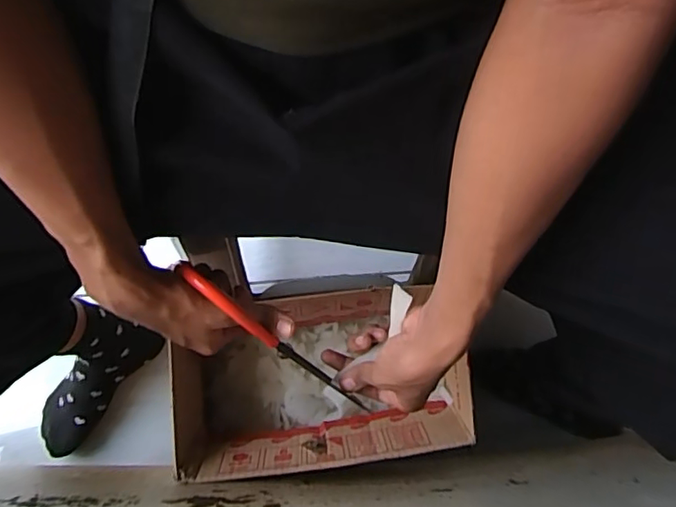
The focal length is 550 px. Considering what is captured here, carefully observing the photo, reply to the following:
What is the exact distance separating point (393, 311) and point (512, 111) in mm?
201

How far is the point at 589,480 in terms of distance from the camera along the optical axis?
0.499 metres

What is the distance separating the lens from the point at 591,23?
234 mm

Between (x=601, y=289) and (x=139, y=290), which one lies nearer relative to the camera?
(x=139, y=290)

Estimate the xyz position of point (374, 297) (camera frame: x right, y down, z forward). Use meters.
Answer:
(0.040, 0.048, 0.601)

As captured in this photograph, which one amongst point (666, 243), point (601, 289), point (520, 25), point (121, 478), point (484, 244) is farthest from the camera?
point (121, 478)

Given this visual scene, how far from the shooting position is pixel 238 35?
11.00 inches

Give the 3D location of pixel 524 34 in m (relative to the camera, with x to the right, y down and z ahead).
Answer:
(0.086, -0.101, 0.251)

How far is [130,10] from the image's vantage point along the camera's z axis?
0.279m

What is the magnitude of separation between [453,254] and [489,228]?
1.58 inches

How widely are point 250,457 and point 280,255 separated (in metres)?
0.336

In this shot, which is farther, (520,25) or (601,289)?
(601,289)

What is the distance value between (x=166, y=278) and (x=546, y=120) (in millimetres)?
265

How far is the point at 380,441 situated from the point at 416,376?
0.667 feet

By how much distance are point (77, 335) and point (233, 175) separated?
399 mm

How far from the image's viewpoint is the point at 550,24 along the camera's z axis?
24.1cm

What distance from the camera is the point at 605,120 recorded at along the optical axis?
0.258m

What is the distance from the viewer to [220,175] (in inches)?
13.76

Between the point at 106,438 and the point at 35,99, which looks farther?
the point at 106,438

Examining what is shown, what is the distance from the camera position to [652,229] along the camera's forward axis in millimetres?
371

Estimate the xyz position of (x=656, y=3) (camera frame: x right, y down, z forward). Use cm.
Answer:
(12.7, -10.0, 21.8)

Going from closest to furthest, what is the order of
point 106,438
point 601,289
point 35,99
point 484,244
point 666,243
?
point 35,99 < point 484,244 < point 666,243 < point 601,289 < point 106,438

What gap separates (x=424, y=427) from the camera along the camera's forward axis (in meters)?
0.578
